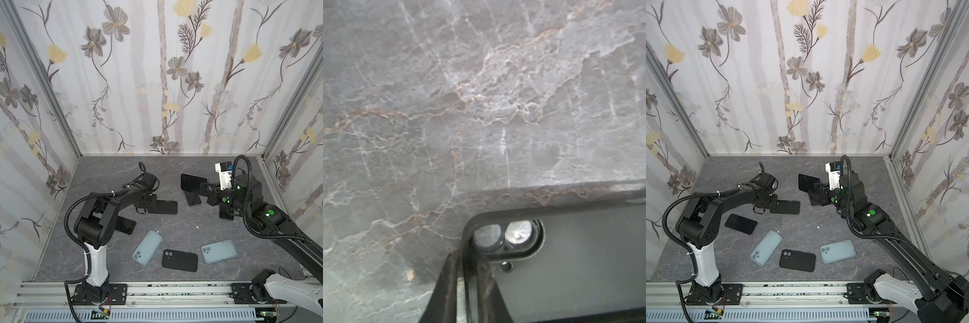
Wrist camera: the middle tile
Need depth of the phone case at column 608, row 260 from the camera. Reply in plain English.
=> Somewhere near 0.113 meters.
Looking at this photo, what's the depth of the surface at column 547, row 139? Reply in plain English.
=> Looks like 0.101 meters.
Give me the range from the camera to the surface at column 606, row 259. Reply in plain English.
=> Estimated at 0.113 meters.
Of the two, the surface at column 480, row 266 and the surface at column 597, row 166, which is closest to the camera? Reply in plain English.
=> Closer: the surface at column 480, row 266
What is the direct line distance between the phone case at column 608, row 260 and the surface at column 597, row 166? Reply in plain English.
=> Around 0.053 meters.
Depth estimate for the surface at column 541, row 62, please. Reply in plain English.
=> Maybe 0.096 meters.
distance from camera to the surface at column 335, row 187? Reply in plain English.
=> It's about 0.085 meters away.
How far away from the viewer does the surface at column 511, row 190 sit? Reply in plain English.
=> The depth is 0.100 meters.
